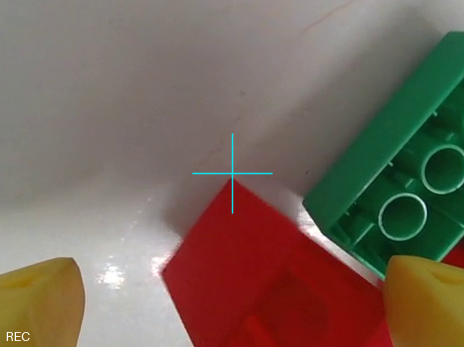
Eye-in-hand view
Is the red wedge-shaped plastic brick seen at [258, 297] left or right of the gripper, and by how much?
0.6 cm to the right
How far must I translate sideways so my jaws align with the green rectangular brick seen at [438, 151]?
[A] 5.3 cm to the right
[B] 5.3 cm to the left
A
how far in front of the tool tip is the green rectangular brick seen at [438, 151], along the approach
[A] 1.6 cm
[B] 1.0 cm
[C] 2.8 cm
C
